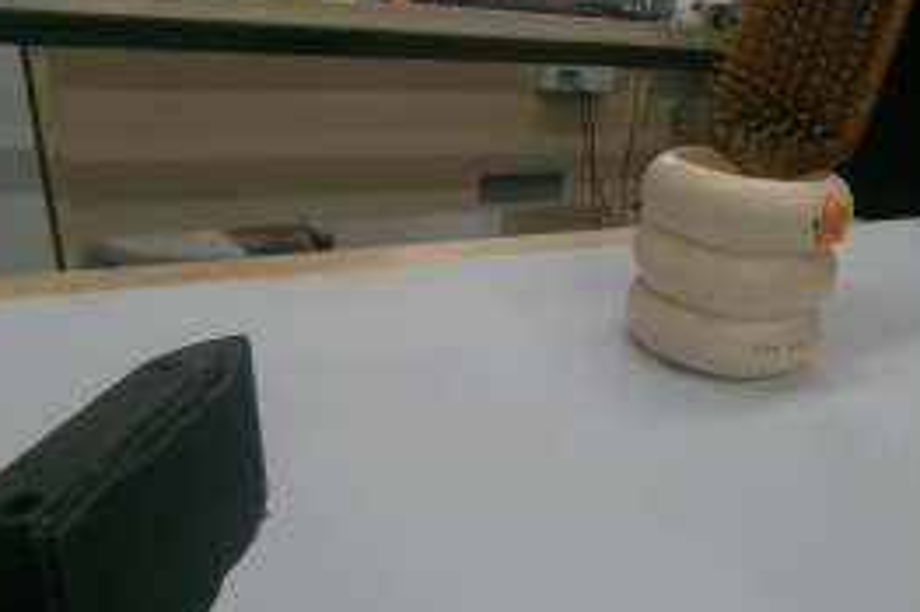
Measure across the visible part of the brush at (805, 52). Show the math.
True size ≈ 7.5 cm
Endpoints: (737, 26), (880, 82)
Apparent size = √((880 − 737)² + (82 − 26)²) = 154 px
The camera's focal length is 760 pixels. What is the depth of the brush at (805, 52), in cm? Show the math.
Depth = focal length × true size ÷ apparent size = 760 × 7.5 ÷ 154 = 37.0 cm
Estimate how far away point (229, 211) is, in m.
1.435
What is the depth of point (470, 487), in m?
0.274
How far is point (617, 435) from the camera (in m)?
0.317
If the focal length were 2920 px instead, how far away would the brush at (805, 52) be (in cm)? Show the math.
Depth = focal length × true size ÷ apparent size = 2920 × 7.5 ÷ 154 = 142.2 cm
